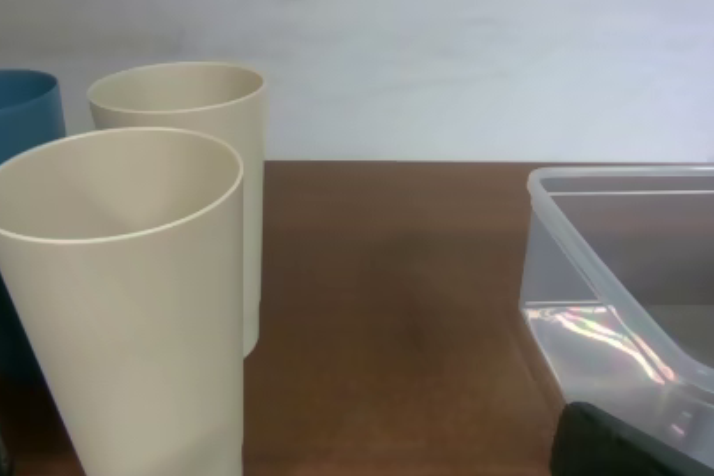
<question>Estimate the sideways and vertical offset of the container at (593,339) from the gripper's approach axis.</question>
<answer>6.2 inches to the right, then 4.1 inches down</answer>
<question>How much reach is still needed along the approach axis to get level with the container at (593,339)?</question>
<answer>6.6 inches</answer>
